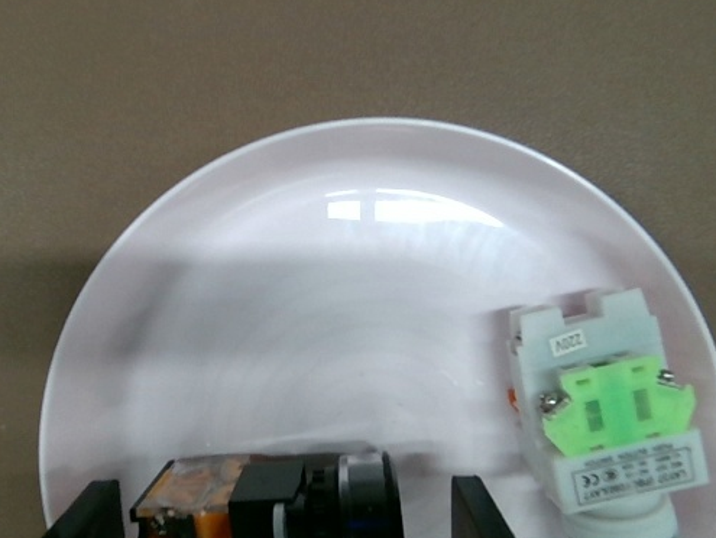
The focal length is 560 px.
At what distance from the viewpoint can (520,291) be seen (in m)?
0.163

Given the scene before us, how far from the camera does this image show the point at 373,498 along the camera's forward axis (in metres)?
0.139

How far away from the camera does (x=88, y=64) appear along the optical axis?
15.9cm

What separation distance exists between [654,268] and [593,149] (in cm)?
3.9

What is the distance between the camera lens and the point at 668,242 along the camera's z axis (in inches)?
6.60

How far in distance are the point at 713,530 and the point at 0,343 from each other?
20.6 centimetres

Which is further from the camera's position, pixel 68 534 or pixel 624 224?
pixel 624 224

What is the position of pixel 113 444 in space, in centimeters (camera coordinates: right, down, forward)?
(-7.0, 5.1, 15.5)

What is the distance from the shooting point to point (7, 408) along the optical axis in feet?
0.531

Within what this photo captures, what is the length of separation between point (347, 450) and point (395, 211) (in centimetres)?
7.1

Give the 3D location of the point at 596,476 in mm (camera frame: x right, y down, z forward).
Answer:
(58, 51, 138)

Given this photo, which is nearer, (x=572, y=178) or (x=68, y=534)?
(x=68, y=534)

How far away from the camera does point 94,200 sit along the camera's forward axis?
0.527ft

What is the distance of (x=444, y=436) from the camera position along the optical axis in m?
0.165

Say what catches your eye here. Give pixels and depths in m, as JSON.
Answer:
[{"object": "pink plate", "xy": [334, 282], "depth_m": 0.161}, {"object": "orange switch", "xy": [262, 535], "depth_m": 0.131}]

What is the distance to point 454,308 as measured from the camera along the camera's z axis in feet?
0.535

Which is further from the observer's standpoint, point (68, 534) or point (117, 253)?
point (117, 253)

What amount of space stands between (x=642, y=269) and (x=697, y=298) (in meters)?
0.032
